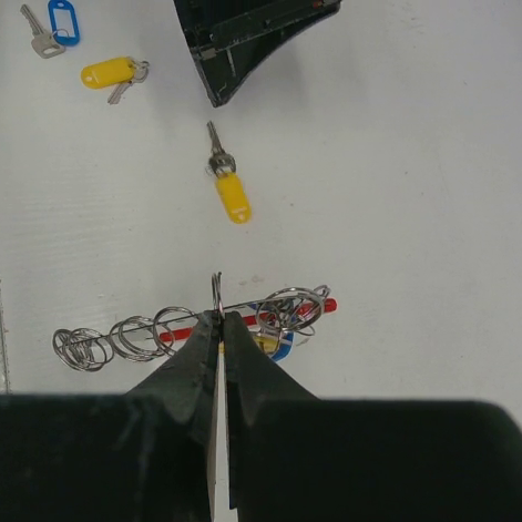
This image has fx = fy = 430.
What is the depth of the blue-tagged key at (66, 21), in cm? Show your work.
Actual size ≈ 2.3 cm
Endpoints: (51, 25), (77, 20)
Size in pixels = √((77 - 51)² + (25 - 20)²) = 26 px
Depth = focal length · actual size / size in pixels = 430 · 2.3 / 26 = 38.0 cm
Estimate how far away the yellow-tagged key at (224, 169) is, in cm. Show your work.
Actual size ≈ 10.0 cm
Endpoints: (208, 122), (242, 223)
Size in pixels = √((242 - 208)² + (223 - 122)²) = 107 px
Depth = focal length · actual size / size in pixels = 430 · 10.0 / 107 = 40.2 cm
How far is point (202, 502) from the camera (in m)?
0.067
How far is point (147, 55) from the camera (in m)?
0.396
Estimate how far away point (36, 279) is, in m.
0.323
